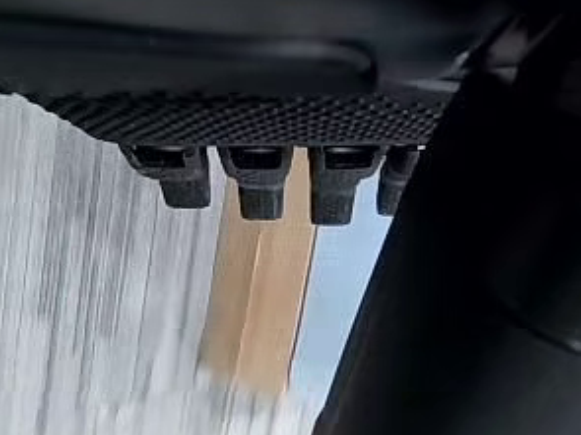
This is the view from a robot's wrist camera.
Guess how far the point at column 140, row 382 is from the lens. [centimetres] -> 85.1 centimetres
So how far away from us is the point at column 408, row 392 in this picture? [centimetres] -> 6.1 centimetres
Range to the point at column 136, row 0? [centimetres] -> 5.6 centimetres
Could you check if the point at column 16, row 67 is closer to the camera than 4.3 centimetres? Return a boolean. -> false
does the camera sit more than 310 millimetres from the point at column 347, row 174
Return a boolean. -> false
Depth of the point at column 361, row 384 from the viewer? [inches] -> 2.6 inches
